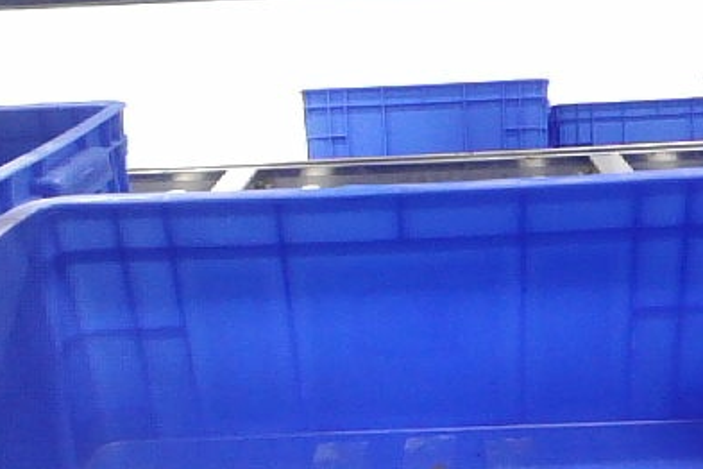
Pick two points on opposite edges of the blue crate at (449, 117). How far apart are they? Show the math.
Real size ≈ 42.4 cm
Opposite edges: (306, 124), (547, 114)
Size in the image = √((547 − 306)² + (124 − 114)²) = 241 px
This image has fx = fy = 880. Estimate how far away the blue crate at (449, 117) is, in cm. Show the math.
Distance = focal length × real size / size in the image = 880 × 42.4 / 241 = 154.8 cm
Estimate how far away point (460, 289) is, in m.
0.520
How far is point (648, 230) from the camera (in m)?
0.508
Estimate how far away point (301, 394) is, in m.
0.549
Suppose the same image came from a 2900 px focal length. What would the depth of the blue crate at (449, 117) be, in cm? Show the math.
Distance = focal length × real size / size in the image = 2900 × 42.4 / 241 = 510.2 cm
